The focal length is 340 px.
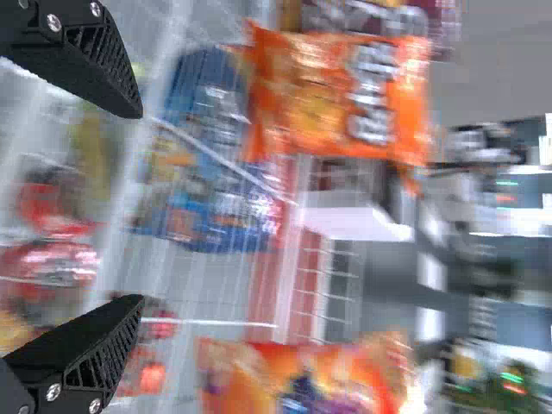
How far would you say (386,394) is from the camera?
322 mm

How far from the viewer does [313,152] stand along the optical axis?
0.409 meters

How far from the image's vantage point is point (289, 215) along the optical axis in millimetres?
491

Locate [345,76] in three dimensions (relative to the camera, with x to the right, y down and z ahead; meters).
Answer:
(0.074, -0.146, 0.384)

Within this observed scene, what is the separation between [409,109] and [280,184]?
188 mm

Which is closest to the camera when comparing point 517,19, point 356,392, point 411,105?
point 356,392

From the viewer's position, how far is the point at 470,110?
195.4 cm

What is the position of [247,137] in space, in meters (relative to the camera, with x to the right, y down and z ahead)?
(-0.037, -0.079, 0.398)

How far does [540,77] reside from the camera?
64.92 inches

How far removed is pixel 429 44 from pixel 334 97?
0.172 metres

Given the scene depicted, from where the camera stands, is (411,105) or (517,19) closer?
(411,105)

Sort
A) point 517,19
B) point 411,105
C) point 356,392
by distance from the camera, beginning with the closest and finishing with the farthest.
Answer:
1. point 356,392
2. point 411,105
3. point 517,19

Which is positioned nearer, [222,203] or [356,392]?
[356,392]

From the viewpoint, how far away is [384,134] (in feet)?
1.326

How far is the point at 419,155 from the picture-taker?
42.5 cm

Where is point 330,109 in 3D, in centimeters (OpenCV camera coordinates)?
(5.8, -10.8, 38.6)

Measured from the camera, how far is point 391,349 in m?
0.341

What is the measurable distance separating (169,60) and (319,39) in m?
0.176

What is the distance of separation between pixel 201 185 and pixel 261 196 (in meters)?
0.081

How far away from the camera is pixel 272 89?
382 mm

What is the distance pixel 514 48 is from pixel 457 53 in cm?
23.3

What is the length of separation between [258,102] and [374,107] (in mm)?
135

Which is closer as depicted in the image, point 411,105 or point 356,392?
point 356,392
